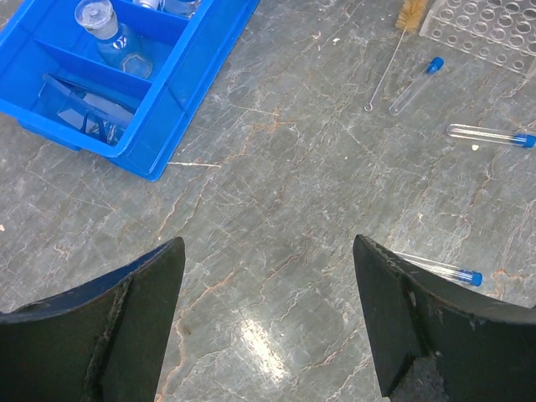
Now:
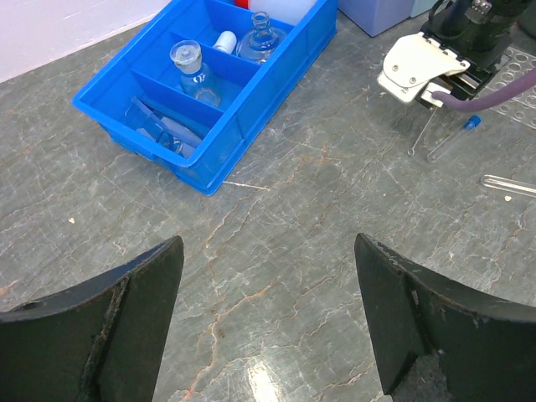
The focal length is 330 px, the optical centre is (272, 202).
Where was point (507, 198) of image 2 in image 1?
[474, 147]
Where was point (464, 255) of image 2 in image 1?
[433, 214]
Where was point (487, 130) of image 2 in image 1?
[451, 72]
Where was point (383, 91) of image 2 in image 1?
[336, 37]
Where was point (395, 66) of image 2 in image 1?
moved
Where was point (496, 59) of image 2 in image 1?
moved
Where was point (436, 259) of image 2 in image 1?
[405, 222]
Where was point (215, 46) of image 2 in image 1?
[136, 1]
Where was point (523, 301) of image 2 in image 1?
[492, 255]
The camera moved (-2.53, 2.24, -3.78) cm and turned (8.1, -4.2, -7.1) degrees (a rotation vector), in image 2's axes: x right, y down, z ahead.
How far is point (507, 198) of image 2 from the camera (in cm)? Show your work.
Match in image 1: (474, 147)
Lens distortion: small
With the camera's turn undone = (474, 147) rotated by (-8.1, 4.2, 7.1) degrees = (510, 220)
Disparity in y = 220 - 198 = 22 px
Pixels from centre = 220 - 202 = 18 px
Depth = (focal length × move down - pixels from centre × move ahead) / disparity = (330 × 2.24 - 18 × (-3.78)) / 22 = (739.2 - (-68.04)) / 22 = 807.24 / 22 = 36.7 cm
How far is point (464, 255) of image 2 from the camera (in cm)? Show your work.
Match in image 1: (433, 214)
Lens distortion: small
With the camera's turn undone = (433, 214) rotated by (-8.1, 4.2, 7.1) degrees = (462, 285)
Disparity in y = 285 - 255 = 30 px
Pixels from centre = 285 - 202 = 83 px
Depth = (focal length × move down - pixels from centre × move ahead) / disparity = (330 × 2.24 - 83 × (-3.78)) / 30 = (739.2 - (-313.74)) / 30 = 1052.94 / 30 = 35.1 cm
